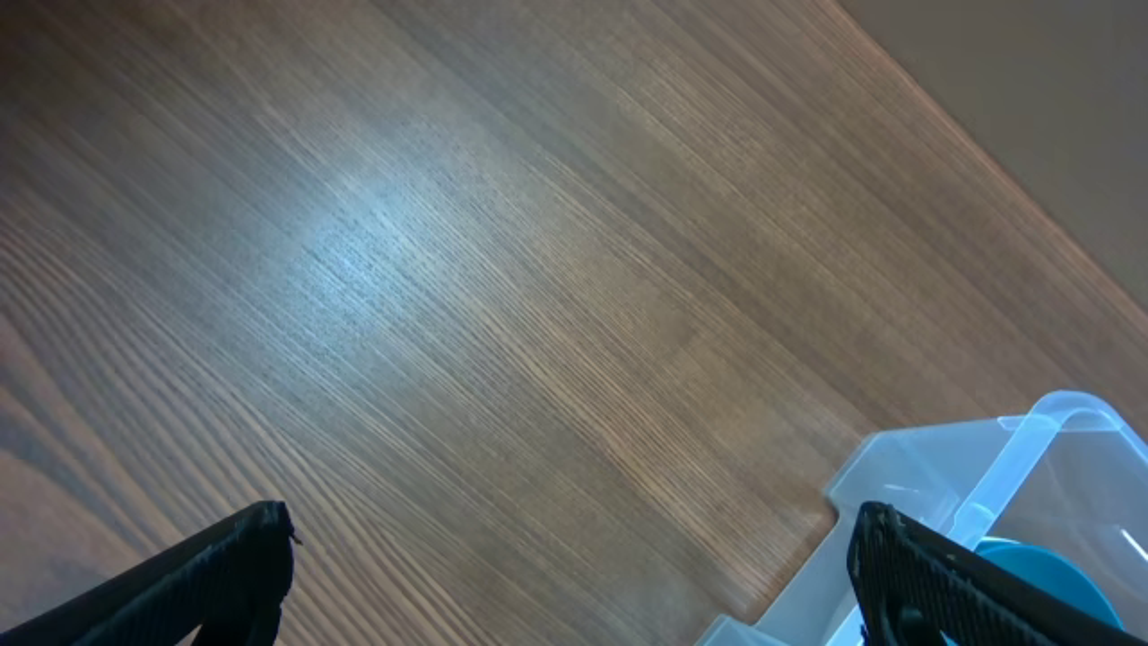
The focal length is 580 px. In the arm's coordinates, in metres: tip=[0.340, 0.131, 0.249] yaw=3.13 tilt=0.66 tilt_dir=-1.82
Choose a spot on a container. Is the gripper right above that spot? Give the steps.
Container: at (1078, 487)
Spot straight below the gripper: (492, 458)
Error right in the image ≈ 0.306 m
Error up in the image ≈ -0.010 m
Image right, in the arm's axes = (cos(yaw), sin(yaw)) = (cos(3.13), sin(3.13)) = (-1.000, 0.012)
Image up, in the arm's axes = (-sin(yaw), cos(yaw)) = (-0.012, -1.000)
Move = error right × image right + error up × image up = 0.306 × (-1.000, 0.012) + (-0.010) × (-0.012, -1.000) = (-0.306, 0.014) m
Goal = tip + move = (0.340, 0.131) + (-0.306, 0.014) = (0.034, 0.145) m
Length of the move = √((-0.306)² + 0.014²) = 0.306 m
Lined up (within 0.02 m)? 0.306 ≥ 0.02, so no
